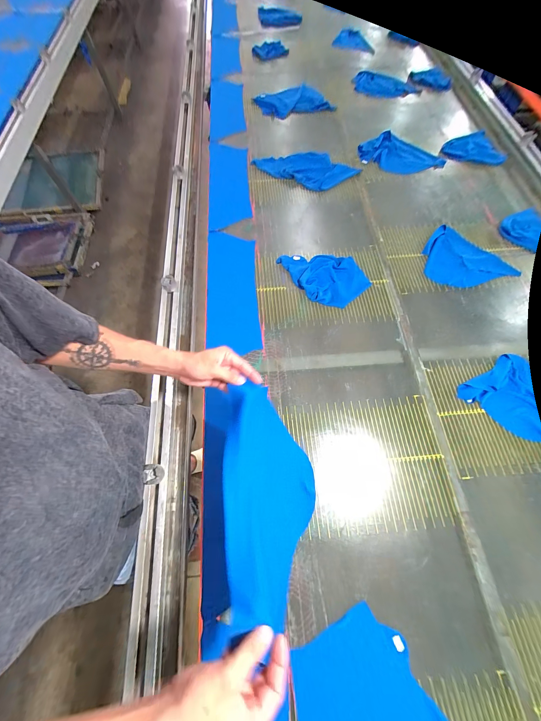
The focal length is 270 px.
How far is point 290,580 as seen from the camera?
0.523 meters

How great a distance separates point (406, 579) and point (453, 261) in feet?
2.826

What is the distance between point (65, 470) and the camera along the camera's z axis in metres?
0.287

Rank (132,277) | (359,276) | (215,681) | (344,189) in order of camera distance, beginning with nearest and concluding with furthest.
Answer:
1. (215,681)
2. (359,276)
3. (344,189)
4. (132,277)

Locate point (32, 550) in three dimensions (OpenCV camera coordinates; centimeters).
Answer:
(-22.0, 17.6, 24.7)

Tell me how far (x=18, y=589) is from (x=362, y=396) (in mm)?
641

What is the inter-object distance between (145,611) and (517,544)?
0.742 meters

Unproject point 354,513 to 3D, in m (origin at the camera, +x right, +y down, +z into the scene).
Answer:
(0.180, 0.327, 0.571)

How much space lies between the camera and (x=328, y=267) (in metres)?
0.830

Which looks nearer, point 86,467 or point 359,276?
point 86,467

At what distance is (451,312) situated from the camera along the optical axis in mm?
782

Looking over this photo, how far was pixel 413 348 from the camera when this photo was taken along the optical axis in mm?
738

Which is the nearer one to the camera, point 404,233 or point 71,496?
point 71,496

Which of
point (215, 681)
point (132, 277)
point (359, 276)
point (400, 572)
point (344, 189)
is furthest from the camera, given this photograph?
point (132, 277)

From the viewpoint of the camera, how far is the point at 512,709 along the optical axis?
1.470ft

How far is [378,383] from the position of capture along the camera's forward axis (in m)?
0.685

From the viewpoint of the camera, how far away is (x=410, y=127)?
130.7cm

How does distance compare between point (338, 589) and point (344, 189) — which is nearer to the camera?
point (338, 589)

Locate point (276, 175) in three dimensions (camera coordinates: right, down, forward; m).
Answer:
(0.027, -0.799, 1.145)

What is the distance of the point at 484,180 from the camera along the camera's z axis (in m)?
1.017

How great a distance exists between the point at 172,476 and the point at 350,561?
41.3cm

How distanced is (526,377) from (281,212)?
898 mm

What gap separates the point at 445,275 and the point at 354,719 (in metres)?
1.037
